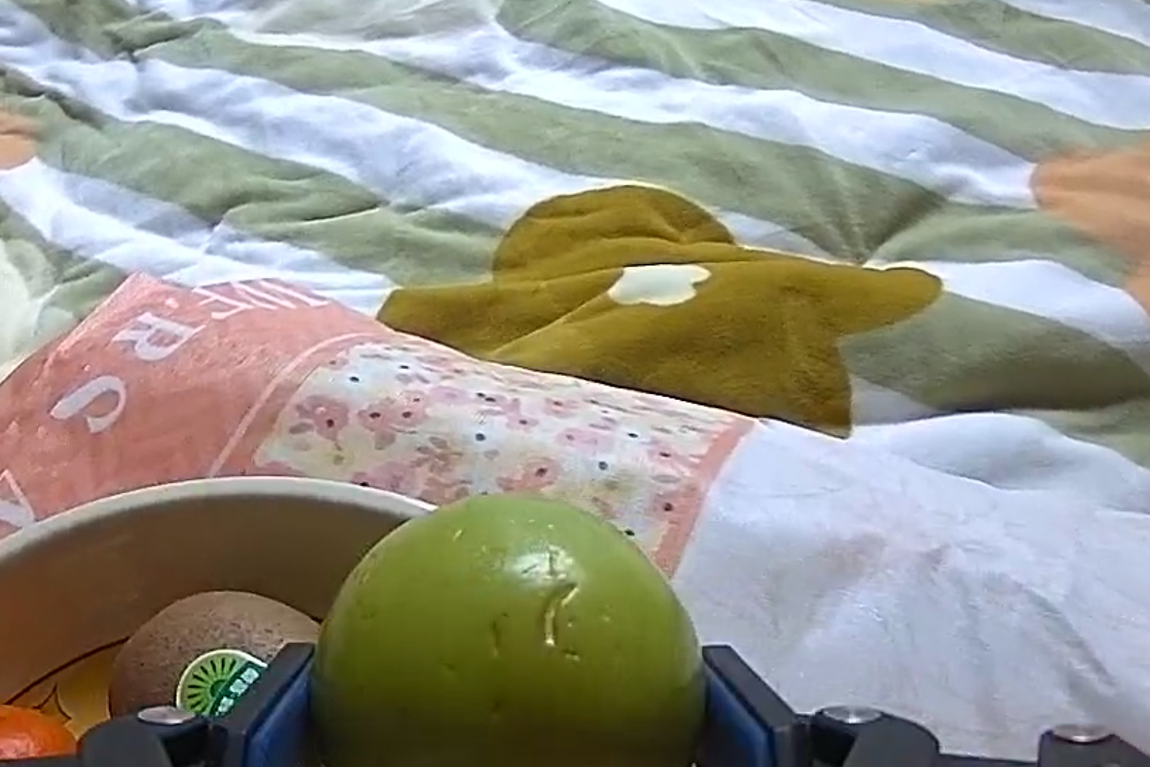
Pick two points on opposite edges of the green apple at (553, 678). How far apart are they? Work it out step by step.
Actual span ~ 4.6 cm
Opposite edges: (311, 701), (700, 665)
Apparent span = sqrt((700 - 311)**2 + (701 - 665)**2) = 391 px
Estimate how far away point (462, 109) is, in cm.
70.8
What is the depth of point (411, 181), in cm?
66.2
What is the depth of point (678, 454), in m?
0.26
